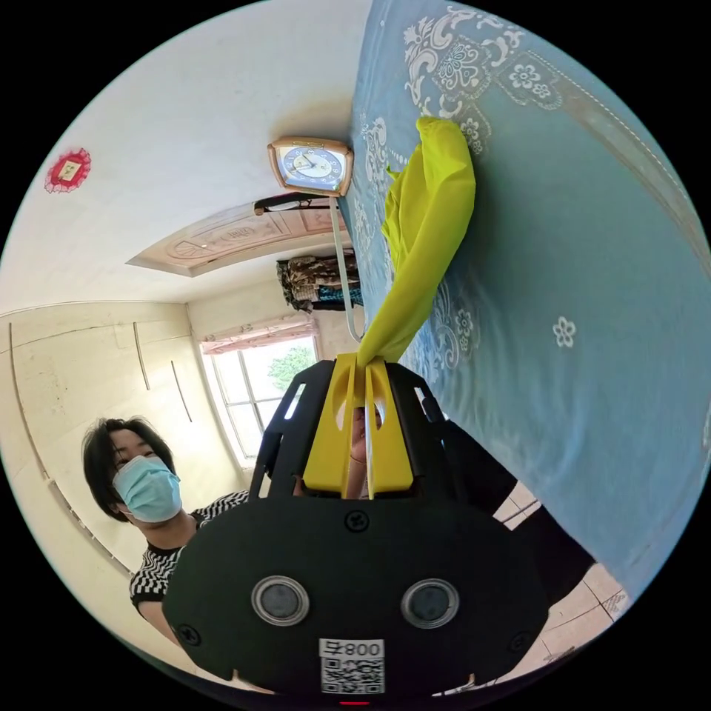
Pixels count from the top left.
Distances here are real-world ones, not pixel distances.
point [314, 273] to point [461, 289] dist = 211.6 cm
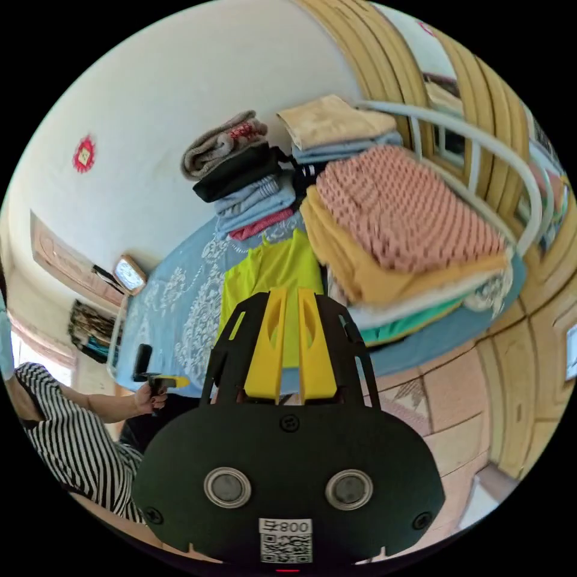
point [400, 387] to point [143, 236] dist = 190.7 cm
